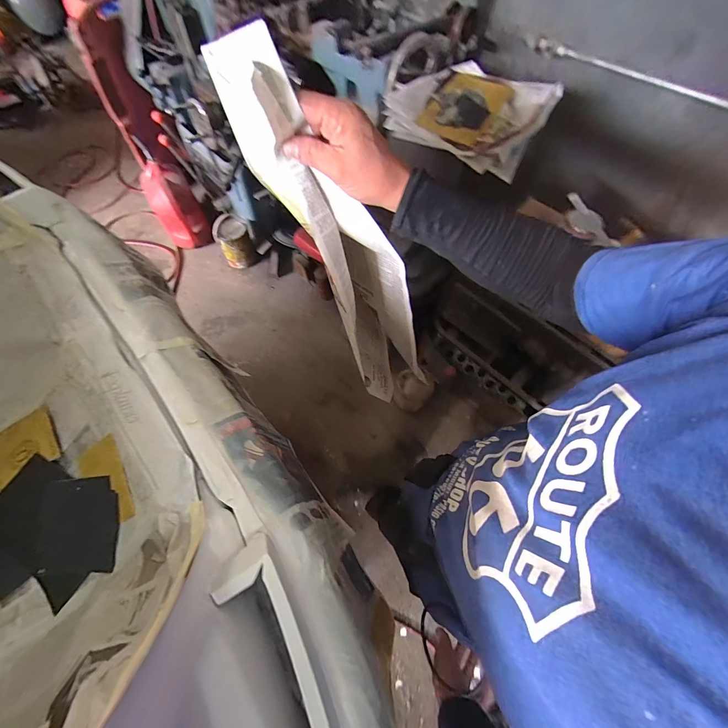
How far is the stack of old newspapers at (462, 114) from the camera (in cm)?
70.4
